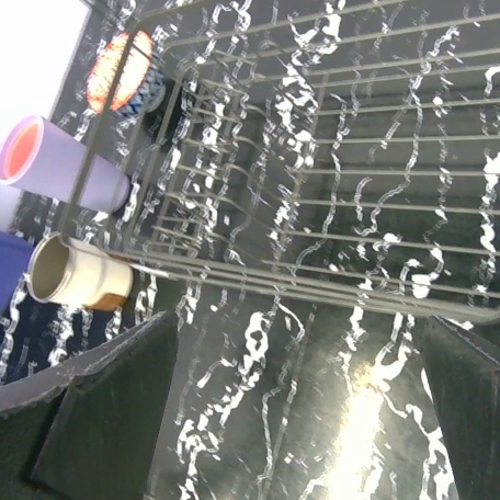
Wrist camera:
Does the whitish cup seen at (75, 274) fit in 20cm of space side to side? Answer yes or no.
Yes.
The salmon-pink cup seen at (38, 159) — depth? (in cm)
45.2cm.
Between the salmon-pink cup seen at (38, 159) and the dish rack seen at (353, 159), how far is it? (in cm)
33.2cm.
